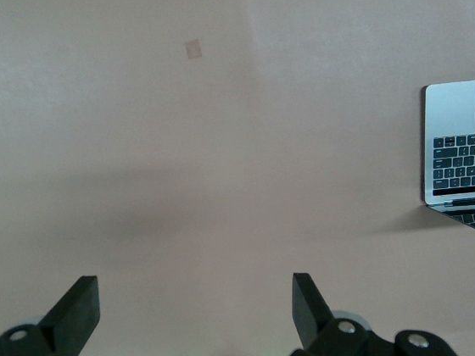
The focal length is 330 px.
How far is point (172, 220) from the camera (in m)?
0.603
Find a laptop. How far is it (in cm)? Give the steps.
Position in the image: (455, 105)
Endpoints: (455, 82), (455, 219)
Size in pixels = 219 - 82 = 137 px
Real size ≈ 22.6 cm
Distance = focal length · real size / size in pixels = 330 · 22.6 / 137 = 54.4 cm
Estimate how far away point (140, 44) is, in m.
0.550
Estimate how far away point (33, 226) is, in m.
0.615
